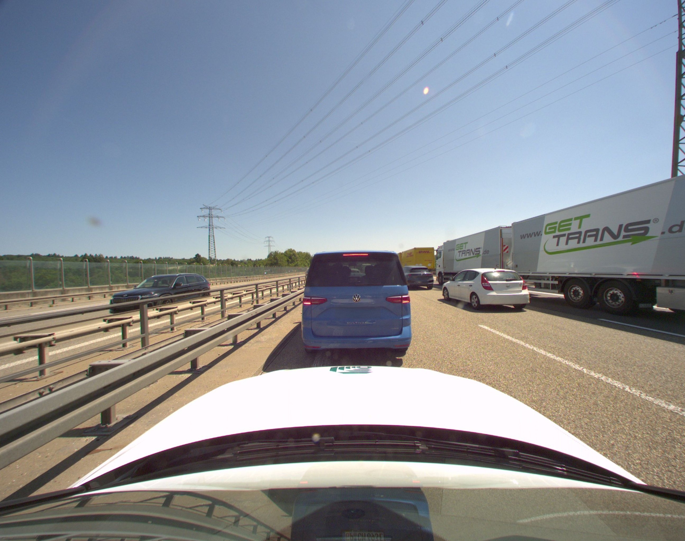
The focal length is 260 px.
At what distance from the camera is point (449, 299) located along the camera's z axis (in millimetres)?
11837

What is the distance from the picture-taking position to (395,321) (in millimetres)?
4158

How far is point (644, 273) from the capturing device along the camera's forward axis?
6974mm

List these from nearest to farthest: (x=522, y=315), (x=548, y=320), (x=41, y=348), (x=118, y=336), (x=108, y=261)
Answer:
(x=41, y=348) → (x=118, y=336) → (x=548, y=320) → (x=522, y=315) → (x=108, y=261)

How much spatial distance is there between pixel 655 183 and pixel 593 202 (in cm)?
174

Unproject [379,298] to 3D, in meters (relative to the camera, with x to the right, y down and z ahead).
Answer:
(0.52, 0.47, 4.14)

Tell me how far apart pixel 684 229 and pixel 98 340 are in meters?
14.4

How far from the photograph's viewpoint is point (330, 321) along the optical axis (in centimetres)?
414

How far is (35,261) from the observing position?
19426mm

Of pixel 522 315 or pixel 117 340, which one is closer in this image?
pixel 117 340

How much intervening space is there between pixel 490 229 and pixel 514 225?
2246mm

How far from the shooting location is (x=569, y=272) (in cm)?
938

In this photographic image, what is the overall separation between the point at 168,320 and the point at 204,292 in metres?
4.70

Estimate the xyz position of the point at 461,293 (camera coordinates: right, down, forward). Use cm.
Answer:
(462, 98, 1042)

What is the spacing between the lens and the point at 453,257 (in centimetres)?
1961

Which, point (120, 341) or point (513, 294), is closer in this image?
point (120, 341)

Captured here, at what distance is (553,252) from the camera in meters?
10.1

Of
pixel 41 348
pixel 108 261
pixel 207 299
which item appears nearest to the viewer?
pixel 41 348

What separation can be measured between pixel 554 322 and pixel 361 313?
20.2 ft

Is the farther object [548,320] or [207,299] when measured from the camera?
[207,299]

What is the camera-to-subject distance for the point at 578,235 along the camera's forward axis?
894 cm

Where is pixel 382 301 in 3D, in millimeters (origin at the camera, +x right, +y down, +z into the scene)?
(573, 507, 4123)

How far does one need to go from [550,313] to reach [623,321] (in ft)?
5.37
